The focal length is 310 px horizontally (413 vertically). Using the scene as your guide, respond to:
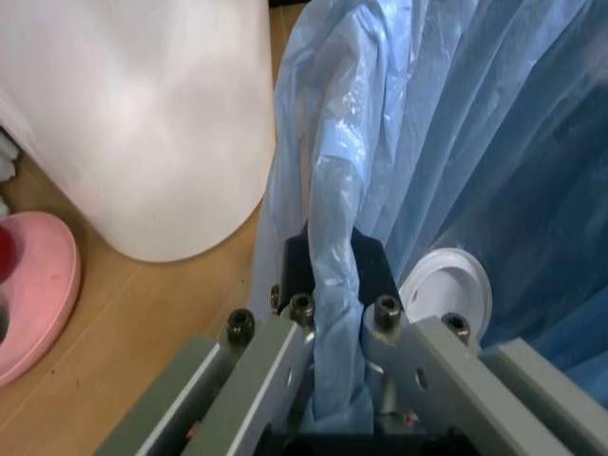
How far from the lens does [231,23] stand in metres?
0.314

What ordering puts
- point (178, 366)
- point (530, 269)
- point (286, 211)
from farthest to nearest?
1. point (530, 269)
2. point (286, 211)
3. point (178, 366)

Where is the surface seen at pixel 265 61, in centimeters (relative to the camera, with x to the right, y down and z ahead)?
(-4.7, -16.7, 40.8)

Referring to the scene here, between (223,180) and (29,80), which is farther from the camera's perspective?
(223,180)

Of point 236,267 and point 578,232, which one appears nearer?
point 578,232

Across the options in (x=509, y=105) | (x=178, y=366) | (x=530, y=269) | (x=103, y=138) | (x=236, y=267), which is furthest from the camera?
(x=236, y=267)

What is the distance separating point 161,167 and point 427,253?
29.6cm

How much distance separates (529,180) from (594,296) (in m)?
0.067

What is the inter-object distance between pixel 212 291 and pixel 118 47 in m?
0.285

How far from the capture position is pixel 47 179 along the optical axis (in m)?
0.572

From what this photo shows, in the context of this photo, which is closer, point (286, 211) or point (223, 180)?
point (286, 211)

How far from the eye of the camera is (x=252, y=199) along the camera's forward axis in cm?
50.5

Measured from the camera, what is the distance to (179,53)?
29.0cm

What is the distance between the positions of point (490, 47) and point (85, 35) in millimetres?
292

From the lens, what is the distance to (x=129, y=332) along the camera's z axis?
17.79 inches

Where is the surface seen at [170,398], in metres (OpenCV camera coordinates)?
(-0.029, 0.028, 0.069)

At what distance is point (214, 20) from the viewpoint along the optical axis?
0.296 m

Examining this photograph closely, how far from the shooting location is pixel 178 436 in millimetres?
70

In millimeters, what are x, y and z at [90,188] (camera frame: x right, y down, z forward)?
(-256, -38, 376)

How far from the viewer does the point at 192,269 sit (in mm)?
492

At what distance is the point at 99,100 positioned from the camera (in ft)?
0.947

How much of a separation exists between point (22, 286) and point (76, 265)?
90mm

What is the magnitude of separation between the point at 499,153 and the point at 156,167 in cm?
33.7
